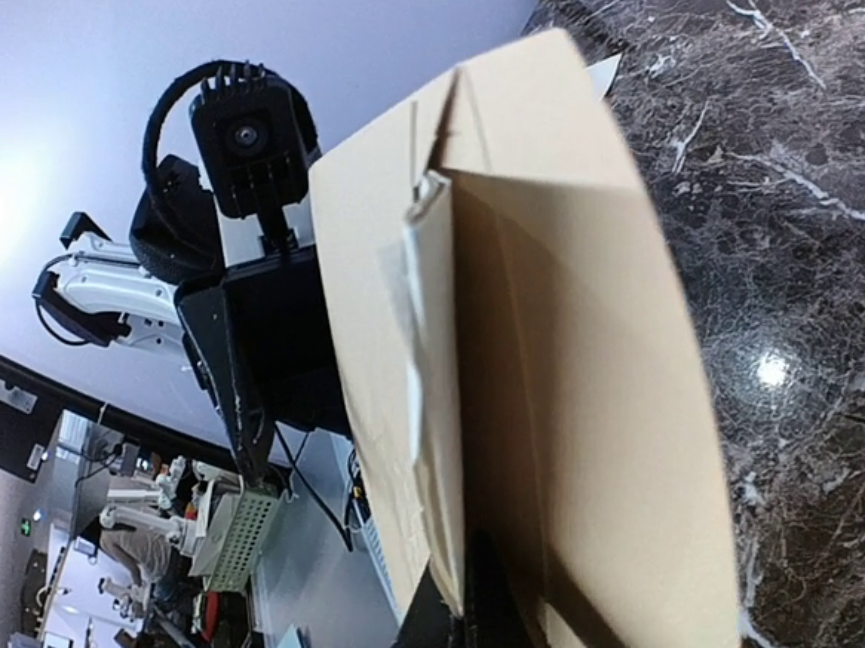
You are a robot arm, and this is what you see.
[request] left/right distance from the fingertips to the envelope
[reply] right: 0.010 m
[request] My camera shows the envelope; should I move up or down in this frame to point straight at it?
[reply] up
